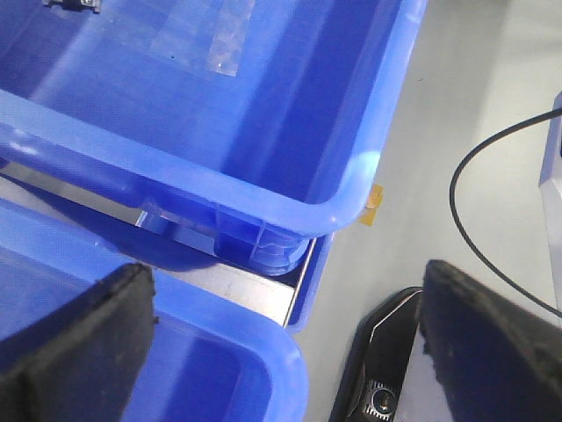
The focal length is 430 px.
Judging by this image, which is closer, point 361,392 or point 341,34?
point 341,34

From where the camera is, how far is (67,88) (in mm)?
417

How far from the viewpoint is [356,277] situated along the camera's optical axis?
3.893ft

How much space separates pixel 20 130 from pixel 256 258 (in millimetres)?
185

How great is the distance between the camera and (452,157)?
131.3cm

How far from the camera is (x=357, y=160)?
234 mm

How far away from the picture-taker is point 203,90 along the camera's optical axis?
1.448 feet

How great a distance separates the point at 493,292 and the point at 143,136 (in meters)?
0.375

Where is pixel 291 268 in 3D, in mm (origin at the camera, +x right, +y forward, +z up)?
(8, 372, -65)

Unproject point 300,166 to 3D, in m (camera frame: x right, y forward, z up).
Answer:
(0.019, 0.428, 0.026)

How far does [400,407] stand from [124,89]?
0.916 m

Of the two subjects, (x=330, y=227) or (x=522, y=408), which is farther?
(x=330, y=227)

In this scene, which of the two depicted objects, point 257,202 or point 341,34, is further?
point 341,34

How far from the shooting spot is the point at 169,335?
0.356m

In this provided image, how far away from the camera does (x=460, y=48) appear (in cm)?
145.4

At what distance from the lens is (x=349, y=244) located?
1.215 metres

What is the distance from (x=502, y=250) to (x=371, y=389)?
0.541 m
